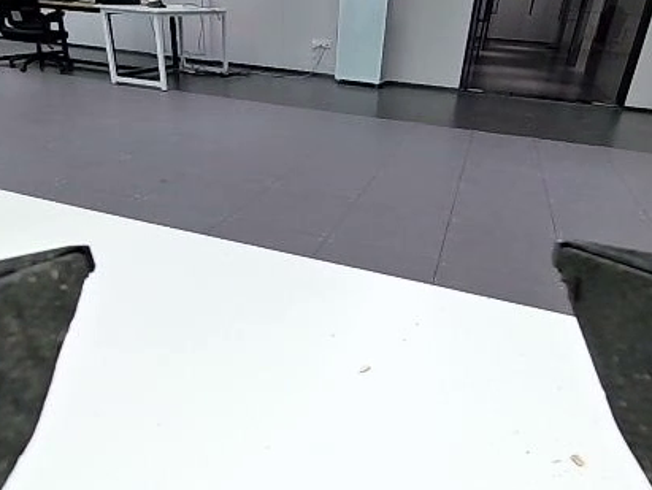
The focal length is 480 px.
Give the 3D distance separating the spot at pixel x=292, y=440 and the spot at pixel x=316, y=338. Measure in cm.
The distance is about 9.5 cm.
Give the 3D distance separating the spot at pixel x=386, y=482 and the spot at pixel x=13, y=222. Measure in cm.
The distance is about 48.0 cm.
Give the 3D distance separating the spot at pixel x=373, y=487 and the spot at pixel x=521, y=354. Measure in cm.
The distance is about 16.7 cm.
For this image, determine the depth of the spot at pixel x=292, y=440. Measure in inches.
11.3 in.
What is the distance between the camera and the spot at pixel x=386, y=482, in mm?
Close to 261 mm.
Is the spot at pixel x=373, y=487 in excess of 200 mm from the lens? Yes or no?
yes
